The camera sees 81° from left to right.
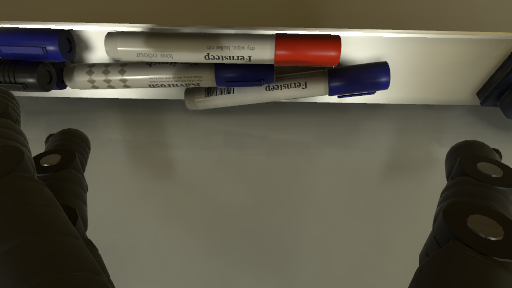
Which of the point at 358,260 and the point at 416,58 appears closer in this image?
the point at 358,260

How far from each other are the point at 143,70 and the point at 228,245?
4.71 inches

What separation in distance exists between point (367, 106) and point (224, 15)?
6.93 inches

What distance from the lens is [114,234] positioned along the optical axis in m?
0.168

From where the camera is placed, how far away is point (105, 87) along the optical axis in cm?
19.7

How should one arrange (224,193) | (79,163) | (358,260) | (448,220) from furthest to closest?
(224,193)
(358,260)
(79,163)
(448,220)

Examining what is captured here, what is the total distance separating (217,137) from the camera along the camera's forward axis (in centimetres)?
20.8

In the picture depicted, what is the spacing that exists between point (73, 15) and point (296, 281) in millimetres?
323

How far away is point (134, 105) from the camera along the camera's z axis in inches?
8.81

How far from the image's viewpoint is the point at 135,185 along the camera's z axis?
18.6 centimetres

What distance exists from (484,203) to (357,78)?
11.6 cm

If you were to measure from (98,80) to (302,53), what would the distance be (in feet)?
0.427

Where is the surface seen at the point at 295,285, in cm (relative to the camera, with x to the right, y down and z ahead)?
(2.0, 7.3, 15.5)

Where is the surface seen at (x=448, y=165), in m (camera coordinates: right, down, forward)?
(0.079, 0.009, 0.123)

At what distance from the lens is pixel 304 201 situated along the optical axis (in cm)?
18.2

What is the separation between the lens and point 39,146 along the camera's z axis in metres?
0.201

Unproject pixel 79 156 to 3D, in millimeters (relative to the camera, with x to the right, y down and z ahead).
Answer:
(-69, 5, 116)

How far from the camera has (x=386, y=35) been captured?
179 millimetres

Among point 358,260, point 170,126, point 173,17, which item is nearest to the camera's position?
point 358,260

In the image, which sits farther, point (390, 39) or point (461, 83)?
point (461, 83)

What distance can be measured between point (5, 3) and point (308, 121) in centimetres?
34.1

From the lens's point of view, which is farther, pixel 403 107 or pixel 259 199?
pixel 403 107

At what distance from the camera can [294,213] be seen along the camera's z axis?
0.177 m
